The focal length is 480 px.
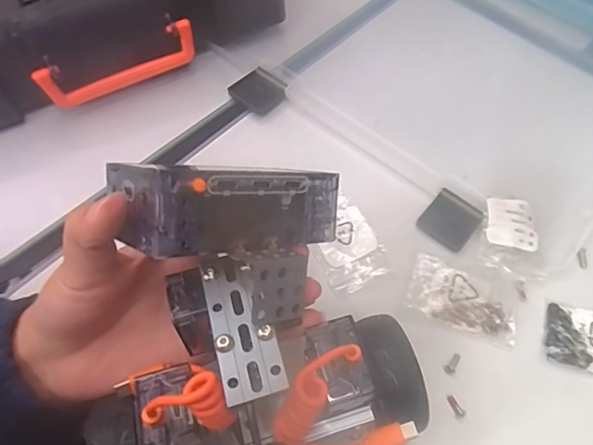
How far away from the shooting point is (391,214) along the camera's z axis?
0.357 m

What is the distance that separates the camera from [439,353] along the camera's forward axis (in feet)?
0.999

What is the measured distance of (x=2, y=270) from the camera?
353mm

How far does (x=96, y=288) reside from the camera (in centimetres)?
22.0

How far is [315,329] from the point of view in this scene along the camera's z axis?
0.234 metres

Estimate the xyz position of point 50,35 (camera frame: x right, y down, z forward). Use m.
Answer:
(-0.171, -0.131, 0.351)

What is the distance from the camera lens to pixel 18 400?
24.5 centimetres

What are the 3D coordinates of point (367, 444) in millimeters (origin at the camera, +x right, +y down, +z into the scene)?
(34, 106, 228)

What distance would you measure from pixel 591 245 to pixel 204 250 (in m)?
0.293

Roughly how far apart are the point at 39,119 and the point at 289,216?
0.278m

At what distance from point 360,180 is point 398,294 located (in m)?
0.095

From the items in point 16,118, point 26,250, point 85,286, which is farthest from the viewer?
point 16,118

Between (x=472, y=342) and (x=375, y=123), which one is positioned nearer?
(x=472, y=342)

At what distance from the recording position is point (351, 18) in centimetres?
47.2

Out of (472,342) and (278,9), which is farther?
(278,9)

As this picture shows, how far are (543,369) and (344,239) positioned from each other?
0.510 ft

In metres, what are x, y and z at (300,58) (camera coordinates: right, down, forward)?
(0.004, -0.150, 0.442)

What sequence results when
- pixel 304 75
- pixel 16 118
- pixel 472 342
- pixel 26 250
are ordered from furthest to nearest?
pixel 304 75 → pixel 16 118 → pixel 26 250 → pixel 472 342

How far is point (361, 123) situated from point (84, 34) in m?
0.217

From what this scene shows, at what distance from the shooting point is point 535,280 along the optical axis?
0.327m

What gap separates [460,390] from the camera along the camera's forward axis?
11.60 inches

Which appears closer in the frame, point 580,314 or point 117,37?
point 580,314
